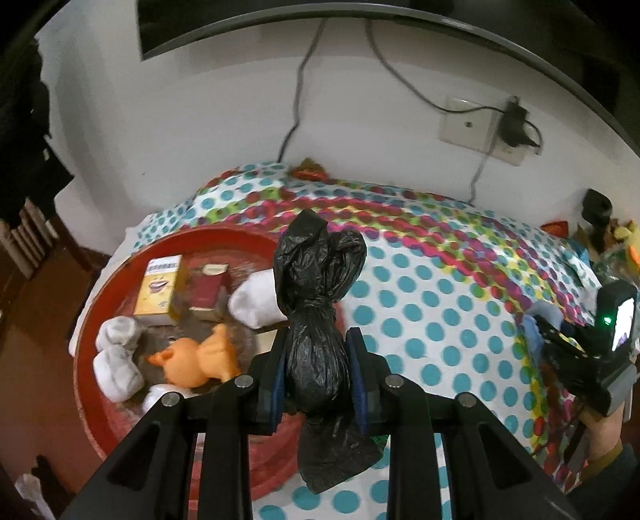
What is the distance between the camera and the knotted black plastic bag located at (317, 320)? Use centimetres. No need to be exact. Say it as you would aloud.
eleven centimetres
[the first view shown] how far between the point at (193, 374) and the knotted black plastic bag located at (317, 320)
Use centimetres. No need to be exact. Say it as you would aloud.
fifteen centimetres
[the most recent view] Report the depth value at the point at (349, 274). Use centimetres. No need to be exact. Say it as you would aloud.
twelve centimetres
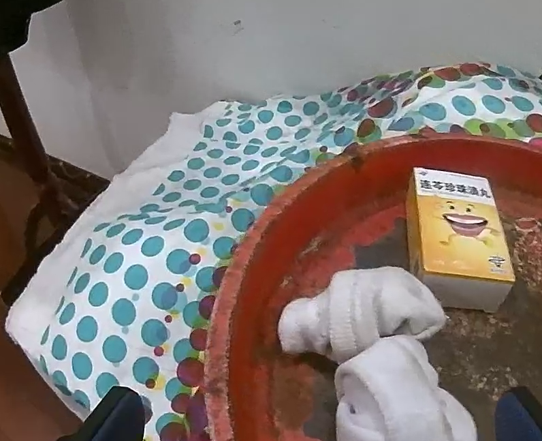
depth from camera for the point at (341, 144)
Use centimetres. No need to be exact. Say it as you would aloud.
forty-five centimetres
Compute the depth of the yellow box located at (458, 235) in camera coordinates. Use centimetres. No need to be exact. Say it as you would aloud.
twenty-one centimetres
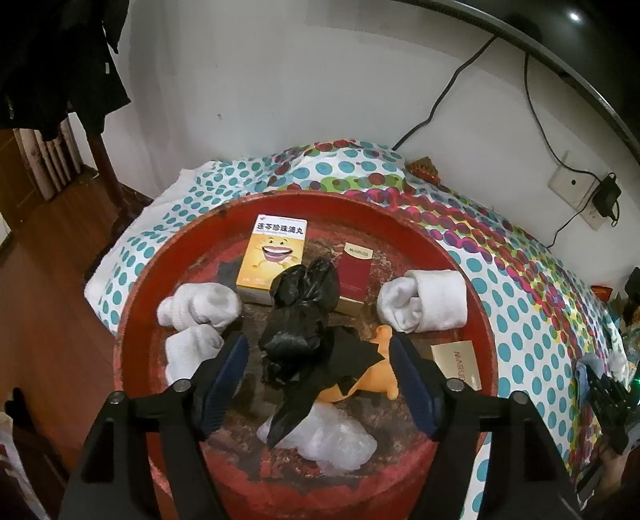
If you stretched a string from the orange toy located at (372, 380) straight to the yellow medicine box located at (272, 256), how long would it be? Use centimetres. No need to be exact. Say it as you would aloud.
thirteen centimetres
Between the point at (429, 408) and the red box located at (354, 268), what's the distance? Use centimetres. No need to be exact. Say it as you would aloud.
sixteen centimetres
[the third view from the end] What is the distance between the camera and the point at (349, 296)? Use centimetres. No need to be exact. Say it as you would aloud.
twenty-eight centimetres
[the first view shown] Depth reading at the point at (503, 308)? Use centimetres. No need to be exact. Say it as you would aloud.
twenty-six centimetres
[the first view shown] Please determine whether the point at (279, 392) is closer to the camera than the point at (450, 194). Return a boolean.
true
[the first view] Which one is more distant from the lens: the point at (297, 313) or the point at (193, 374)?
the point at (193, 374)
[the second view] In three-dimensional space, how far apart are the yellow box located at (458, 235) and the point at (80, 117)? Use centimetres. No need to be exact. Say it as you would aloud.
one hundred eight centimetres
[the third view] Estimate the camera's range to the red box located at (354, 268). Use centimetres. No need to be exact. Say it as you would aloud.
twenty-two centimetres
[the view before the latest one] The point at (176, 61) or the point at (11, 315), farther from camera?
the point at (176, 61)
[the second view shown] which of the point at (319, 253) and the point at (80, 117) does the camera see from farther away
the point at (80, 117)
